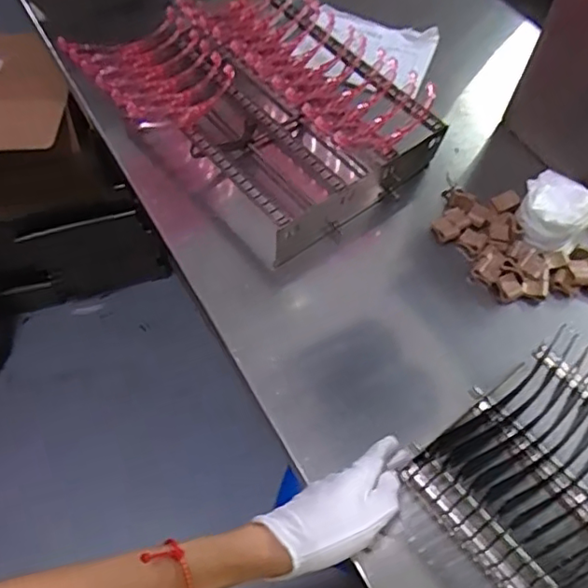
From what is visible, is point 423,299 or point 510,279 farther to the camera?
point 423,299

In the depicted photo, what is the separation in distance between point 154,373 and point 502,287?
108.0 centimetres

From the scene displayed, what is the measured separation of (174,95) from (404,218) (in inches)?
30.95

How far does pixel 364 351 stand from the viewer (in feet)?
4.20

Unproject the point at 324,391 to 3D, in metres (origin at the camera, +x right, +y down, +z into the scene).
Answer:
(0.069, 0.225, 1.354)

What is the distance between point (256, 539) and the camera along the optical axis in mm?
393

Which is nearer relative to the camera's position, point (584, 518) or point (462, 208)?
point (584, 518)

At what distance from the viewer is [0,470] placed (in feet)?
4.58

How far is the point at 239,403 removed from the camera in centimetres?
147.6

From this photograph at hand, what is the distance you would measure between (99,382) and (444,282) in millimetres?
898

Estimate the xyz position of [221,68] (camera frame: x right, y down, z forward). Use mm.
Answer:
(-81, -249, 675)

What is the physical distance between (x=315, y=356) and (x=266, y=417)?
0.774 ft

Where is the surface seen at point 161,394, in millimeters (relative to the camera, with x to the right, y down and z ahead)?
(-344, 260, 1512)

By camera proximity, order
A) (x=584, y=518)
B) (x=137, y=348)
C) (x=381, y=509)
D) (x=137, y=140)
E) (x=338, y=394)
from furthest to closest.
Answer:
1. (x=137, y=348)
2. (x=338, y=394)
3. (x=137, y=140)
4. (x=584, y=518)
5. (x=381, y=509)

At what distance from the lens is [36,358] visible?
1473 mm

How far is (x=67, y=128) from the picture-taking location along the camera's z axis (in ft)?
3.39

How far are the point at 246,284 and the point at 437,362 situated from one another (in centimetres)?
46.7

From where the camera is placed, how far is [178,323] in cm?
151.1

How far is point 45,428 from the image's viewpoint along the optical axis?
146.3 cm

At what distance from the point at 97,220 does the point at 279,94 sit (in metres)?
0.70

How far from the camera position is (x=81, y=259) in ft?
4.53

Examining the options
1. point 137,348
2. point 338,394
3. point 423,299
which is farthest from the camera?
point 137,348

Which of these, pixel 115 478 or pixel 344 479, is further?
pixel 115 478
